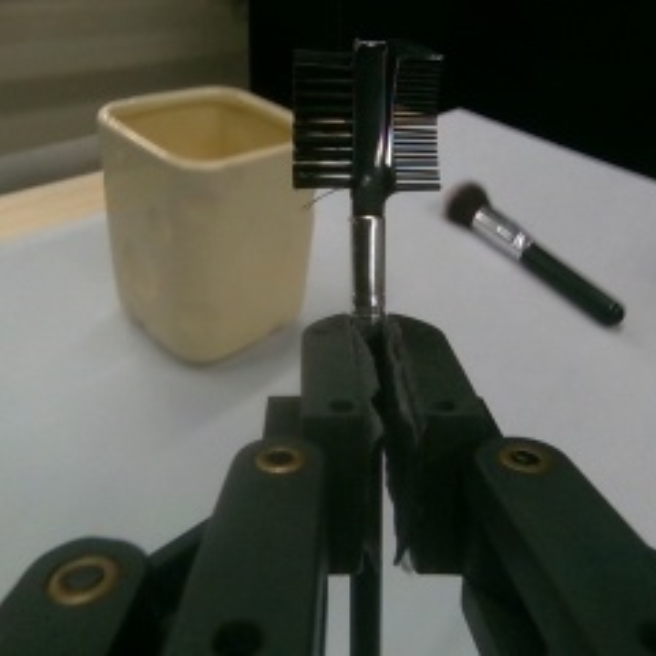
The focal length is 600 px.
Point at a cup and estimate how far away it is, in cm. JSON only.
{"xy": [209, 214], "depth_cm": 24.1}
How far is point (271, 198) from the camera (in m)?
0.258
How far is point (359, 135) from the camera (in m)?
0.114
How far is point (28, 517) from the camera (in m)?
0.222
